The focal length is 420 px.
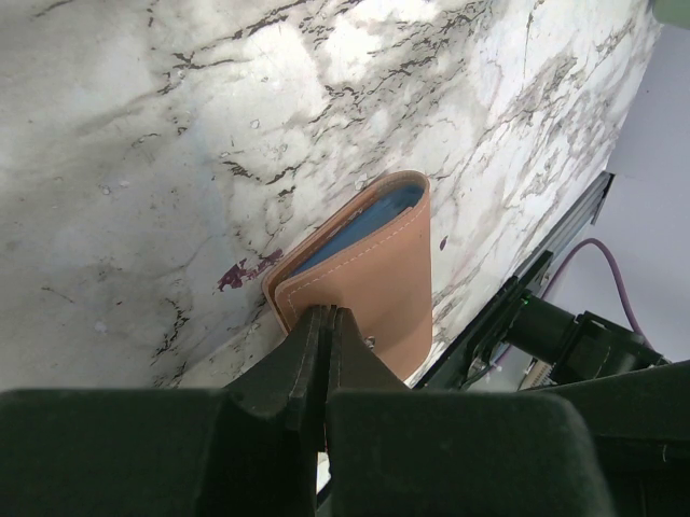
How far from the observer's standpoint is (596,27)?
29.5cm

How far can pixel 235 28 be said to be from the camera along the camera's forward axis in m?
0.097

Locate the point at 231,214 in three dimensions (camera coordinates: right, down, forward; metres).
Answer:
(-0.033, -0.014, 0.120)

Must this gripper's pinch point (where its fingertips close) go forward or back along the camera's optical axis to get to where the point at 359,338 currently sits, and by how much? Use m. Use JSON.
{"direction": "back", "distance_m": 0.038}

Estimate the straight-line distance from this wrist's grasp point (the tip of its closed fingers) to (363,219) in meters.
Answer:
0.039

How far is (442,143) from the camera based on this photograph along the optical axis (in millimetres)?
197

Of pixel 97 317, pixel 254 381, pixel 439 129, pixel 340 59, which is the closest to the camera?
pixel 254 381

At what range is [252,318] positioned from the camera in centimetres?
14.7

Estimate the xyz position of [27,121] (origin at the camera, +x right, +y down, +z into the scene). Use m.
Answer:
(-0.058, -0.026, 0.075)

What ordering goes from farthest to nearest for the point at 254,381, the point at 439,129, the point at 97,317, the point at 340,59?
1. the point at 439,129
2. the point at 340,59
3. the point at 97,317
4. the point at 254,381

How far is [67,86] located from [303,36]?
0.196ft

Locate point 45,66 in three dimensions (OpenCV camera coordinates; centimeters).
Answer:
(-5.3, -3.5, 7.4)

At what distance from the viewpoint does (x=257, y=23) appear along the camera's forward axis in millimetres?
100

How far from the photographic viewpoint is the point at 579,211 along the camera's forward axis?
57.1 centimetres

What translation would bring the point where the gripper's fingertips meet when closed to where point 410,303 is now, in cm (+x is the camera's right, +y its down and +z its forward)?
(3.3, -0.2, 3.0)

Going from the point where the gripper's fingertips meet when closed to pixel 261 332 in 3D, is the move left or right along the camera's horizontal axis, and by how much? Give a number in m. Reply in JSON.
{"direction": "left", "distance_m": 0.025}

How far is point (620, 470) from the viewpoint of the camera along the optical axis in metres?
0.128

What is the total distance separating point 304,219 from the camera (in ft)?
0.478

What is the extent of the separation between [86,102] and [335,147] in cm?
7.7

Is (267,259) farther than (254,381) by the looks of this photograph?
Yes

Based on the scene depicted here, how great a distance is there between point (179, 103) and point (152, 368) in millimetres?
75

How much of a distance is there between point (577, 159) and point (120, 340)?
1.508ft

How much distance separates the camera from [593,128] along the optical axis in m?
0.430

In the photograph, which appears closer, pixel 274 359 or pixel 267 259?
pixel 274 359

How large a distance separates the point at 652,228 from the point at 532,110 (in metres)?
0.498

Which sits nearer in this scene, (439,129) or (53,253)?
(53,253)

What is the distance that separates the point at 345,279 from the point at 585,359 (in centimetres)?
36.7
